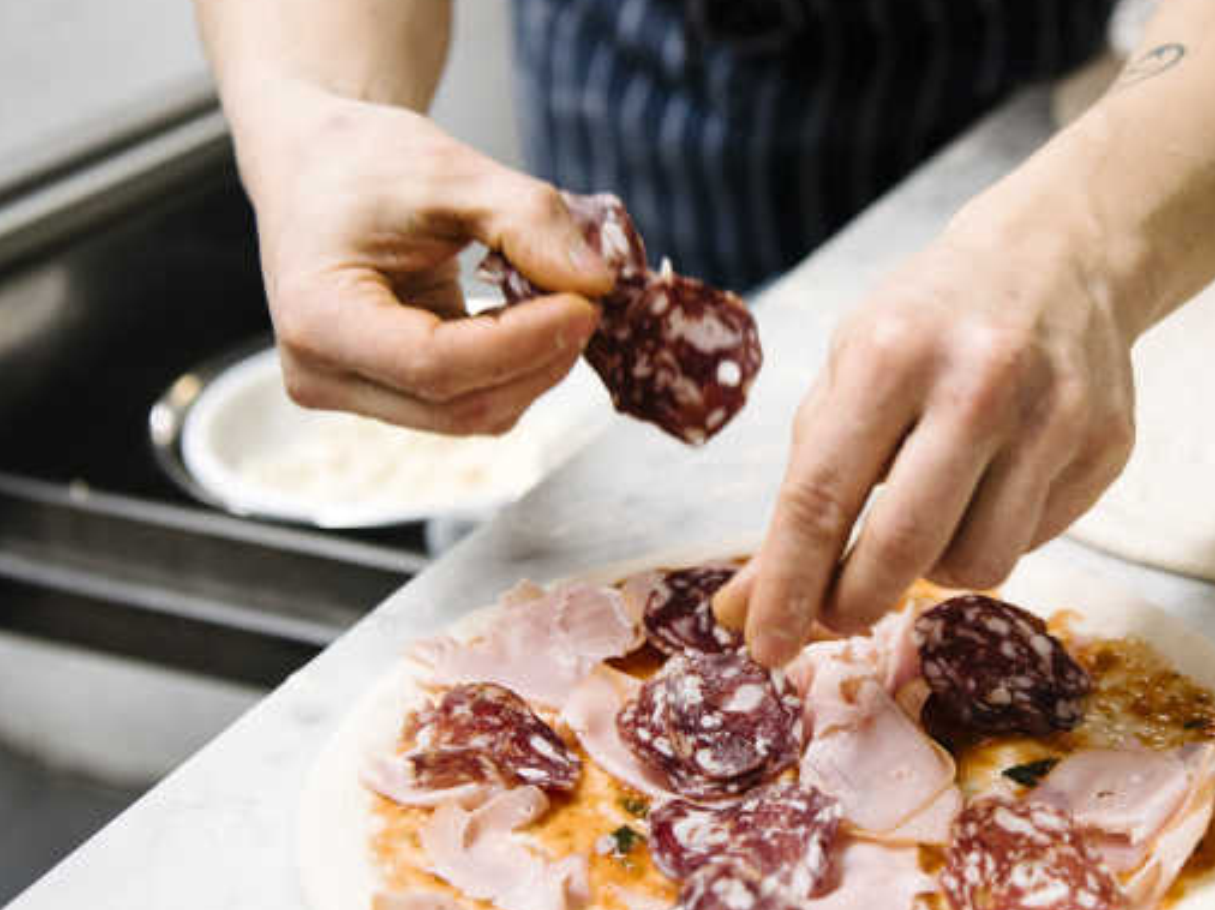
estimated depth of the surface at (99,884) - 69.1 cm
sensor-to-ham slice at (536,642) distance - 77.5 cm
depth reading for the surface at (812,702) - 74.4 cm
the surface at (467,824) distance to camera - 70.1 cm
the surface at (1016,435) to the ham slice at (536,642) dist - 18.9 cm
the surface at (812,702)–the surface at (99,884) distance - 22.1 cm
